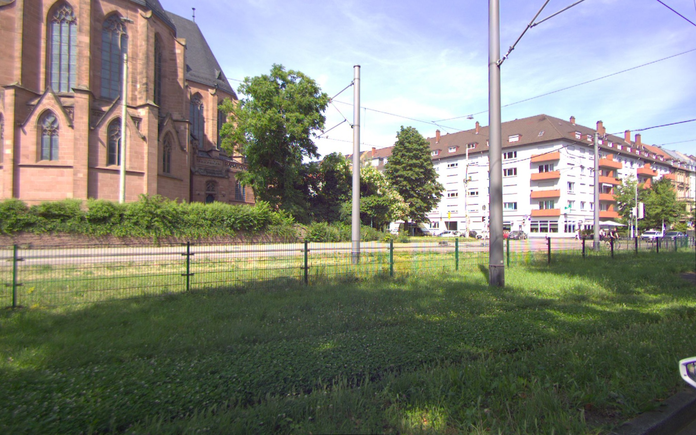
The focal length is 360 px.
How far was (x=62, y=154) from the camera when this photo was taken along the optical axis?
27.8 metres

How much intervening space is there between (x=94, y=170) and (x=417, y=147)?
40.4 meters

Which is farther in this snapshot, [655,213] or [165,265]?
[655,213]

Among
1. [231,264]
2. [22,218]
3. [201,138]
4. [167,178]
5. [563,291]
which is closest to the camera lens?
[563,291]

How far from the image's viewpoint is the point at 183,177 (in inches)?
1405

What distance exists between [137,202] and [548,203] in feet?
189

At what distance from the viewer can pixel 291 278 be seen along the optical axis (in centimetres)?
855

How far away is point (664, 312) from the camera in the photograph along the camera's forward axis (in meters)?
5.93

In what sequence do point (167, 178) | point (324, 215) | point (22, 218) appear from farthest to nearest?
1. point (324, 215)
2. point (167, 178)
3. point (22, 218)

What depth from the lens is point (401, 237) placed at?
37663 mm

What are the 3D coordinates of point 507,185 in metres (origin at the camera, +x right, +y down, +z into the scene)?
(27.48, -5.90, 62.49)

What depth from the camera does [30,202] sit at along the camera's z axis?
2250 centimetres

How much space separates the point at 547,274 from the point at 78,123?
109 ft

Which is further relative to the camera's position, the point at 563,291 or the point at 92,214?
the point at 92,214

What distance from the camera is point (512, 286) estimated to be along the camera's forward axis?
7891 millimetres

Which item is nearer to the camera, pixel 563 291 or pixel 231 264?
pixel 563 291

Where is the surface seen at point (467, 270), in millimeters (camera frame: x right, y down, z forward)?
(3621, 1507, 11080)

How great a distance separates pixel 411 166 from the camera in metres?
51.1

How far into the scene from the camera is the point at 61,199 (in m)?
23.3

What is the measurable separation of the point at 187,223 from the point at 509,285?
25023 mm

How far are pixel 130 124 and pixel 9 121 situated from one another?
785cm

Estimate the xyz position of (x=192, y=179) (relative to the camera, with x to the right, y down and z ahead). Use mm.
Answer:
(-19353, -4799, 43608)

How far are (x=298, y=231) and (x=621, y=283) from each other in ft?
96.1
